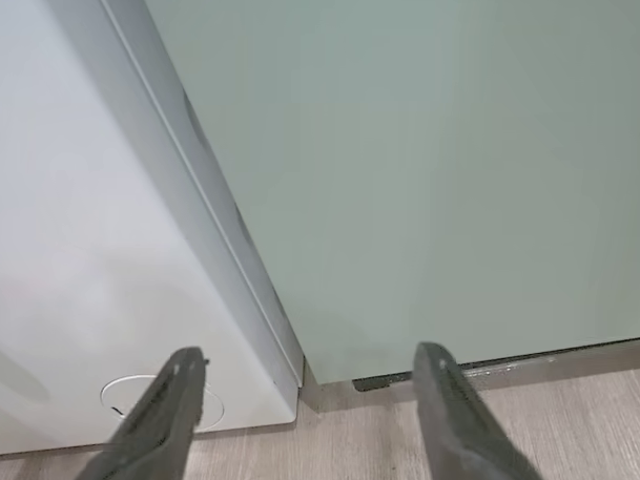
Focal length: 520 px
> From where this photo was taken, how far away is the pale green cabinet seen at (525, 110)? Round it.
About 26 cm
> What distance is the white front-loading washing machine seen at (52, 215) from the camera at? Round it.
About 30 cm
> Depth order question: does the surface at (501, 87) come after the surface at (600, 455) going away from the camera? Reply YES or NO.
NO
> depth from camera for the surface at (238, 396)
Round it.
About 45 cm
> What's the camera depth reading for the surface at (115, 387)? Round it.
About 43 cm
